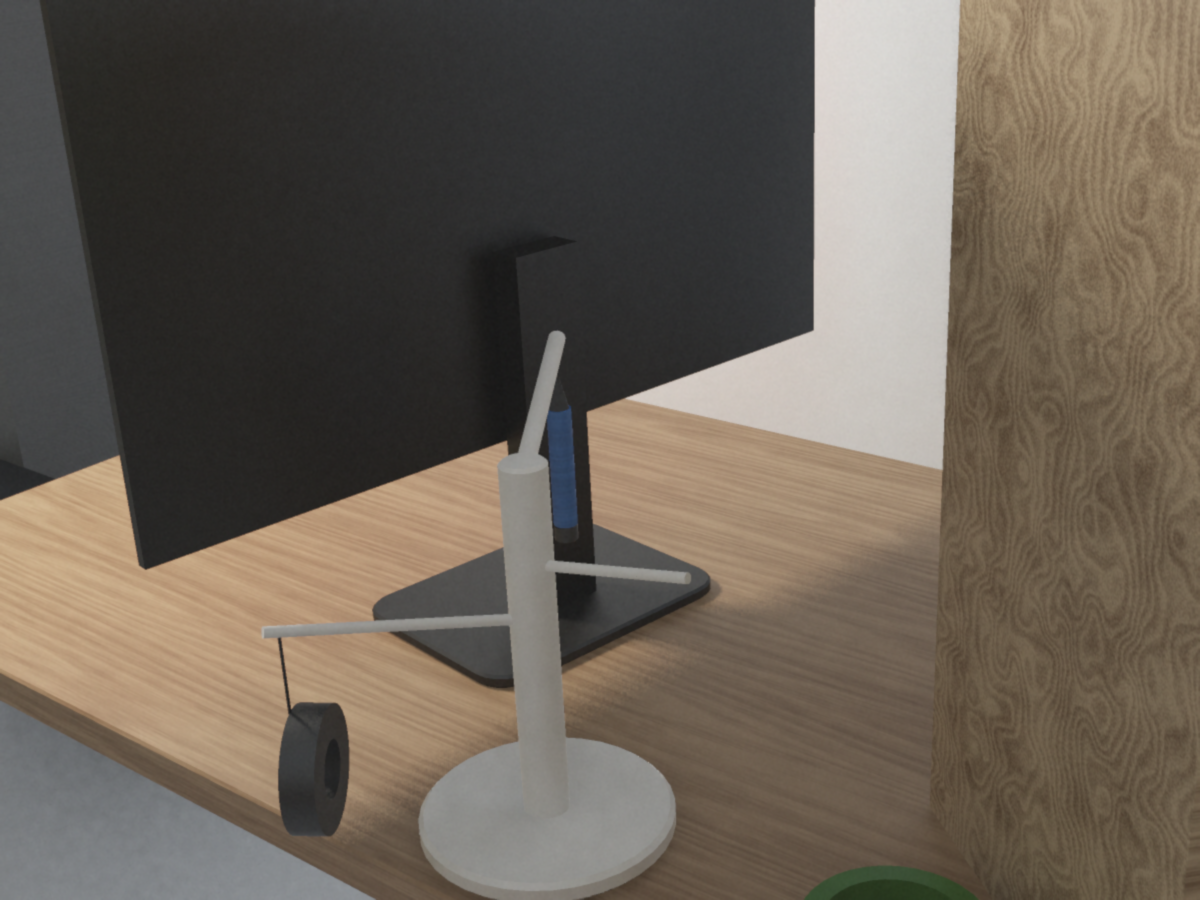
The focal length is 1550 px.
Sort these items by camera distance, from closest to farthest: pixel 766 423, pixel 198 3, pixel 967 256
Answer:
pixel 967 256, pixel 198 3, pixel 766 423

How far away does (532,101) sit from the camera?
3.431 ft

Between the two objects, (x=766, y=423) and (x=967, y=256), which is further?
(x=766, y=423)

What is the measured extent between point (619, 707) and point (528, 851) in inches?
7.11

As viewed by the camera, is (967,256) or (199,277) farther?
(199,277)

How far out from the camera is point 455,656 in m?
1.087

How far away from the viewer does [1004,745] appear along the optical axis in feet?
2.601

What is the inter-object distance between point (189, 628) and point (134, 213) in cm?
39.9

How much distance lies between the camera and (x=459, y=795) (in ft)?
3.025

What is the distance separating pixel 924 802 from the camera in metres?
0.917

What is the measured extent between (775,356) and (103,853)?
137.1 centimetres

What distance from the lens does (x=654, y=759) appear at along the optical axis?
0.973 meters

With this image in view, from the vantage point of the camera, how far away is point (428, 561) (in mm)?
1254

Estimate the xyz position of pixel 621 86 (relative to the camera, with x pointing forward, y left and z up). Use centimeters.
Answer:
(109.6, -1.5, 25.7)

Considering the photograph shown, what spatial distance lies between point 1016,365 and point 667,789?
344 mm

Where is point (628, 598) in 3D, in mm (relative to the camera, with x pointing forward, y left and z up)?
(1156, -21, -111)

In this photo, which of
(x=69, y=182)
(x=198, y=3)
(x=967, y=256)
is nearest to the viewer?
(x=967, y=256)

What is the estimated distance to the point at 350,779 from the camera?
968 mm

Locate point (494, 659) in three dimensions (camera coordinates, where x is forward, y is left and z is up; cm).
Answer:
(108.0, 7.4, -14.6)

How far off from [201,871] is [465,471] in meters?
1.064

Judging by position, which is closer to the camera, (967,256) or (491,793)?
(967,256)

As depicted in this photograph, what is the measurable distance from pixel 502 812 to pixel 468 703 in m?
0.151

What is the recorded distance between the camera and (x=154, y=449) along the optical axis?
0.920 metres
